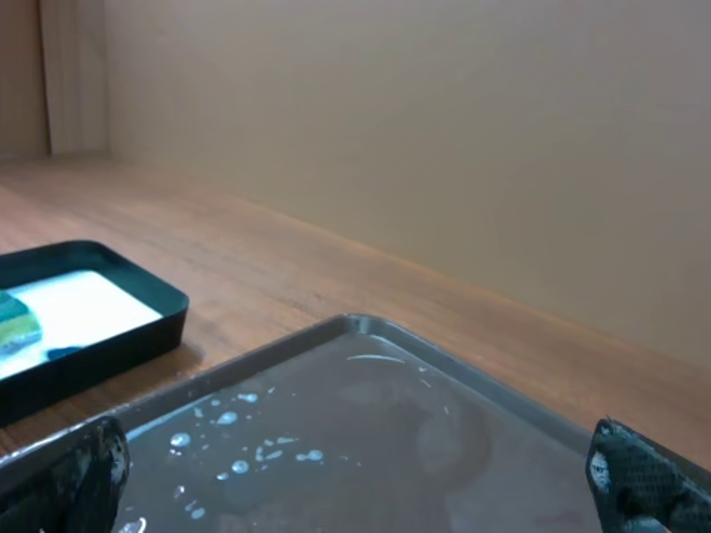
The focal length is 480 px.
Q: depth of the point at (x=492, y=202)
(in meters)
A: It's roughly 0.610 meters from the lens.
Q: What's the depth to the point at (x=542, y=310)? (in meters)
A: It's 0.606 meters away.
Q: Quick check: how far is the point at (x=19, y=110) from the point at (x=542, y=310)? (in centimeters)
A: Around 93.4 centimeters.
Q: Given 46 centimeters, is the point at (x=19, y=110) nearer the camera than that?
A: No.
